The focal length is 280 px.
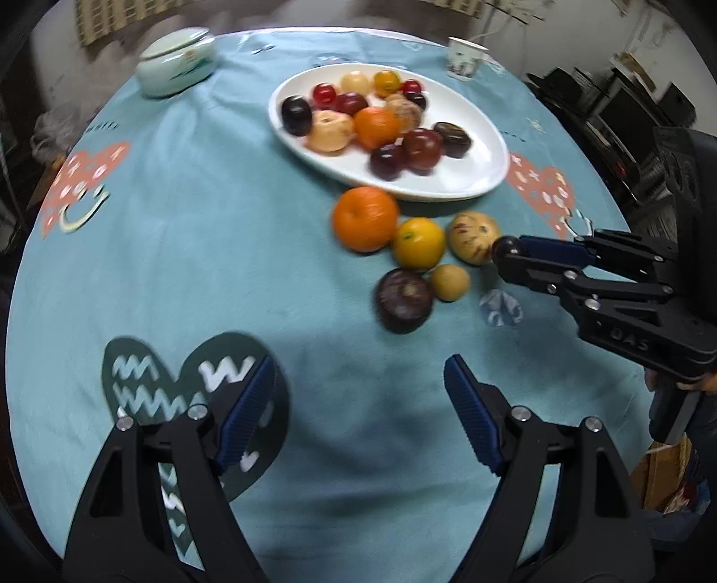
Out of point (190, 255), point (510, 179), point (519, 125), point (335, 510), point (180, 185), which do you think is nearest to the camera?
point (335, 510)

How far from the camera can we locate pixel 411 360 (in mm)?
173

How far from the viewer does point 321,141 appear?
207 mm

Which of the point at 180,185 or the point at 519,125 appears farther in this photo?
the point at 519,125

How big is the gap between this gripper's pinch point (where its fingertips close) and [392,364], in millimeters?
47

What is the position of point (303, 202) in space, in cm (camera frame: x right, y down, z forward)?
(-4.3, -6.4, 20.7)

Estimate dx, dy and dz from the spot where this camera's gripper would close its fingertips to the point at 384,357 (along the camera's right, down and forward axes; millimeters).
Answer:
(17, 11, 40)

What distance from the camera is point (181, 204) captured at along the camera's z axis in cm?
18.8

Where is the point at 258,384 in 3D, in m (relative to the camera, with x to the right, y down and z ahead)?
(-0.038, 0.038, 0.096)

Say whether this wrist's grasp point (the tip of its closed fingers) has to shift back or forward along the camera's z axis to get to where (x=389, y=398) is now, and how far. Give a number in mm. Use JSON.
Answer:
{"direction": "forward", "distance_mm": 29}

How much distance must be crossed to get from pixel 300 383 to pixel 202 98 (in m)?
0.35

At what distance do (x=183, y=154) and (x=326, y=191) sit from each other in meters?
0.16

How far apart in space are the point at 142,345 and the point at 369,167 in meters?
0.22

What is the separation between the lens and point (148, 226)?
174 mm

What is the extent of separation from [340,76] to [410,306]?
298 millimetres

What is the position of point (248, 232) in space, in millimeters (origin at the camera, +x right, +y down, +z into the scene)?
(-81, -38, 189)

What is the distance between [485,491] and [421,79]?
1.476ft

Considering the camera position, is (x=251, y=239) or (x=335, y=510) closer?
(x=335, y=510)

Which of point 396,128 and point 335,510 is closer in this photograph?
point 335,510

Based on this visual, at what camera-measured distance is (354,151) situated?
23.3 cm

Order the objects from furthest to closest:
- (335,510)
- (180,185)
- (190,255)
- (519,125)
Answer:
(519,125)
(180,185)
(190,255)
(335,510)

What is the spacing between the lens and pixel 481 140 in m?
0.27

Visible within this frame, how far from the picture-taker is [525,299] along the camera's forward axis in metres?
0.21

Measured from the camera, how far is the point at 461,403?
9.3 cm

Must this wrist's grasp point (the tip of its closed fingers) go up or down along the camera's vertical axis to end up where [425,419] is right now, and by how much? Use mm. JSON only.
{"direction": "down", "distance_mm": 51}

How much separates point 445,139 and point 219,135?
22.9 cm

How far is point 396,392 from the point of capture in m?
0.16
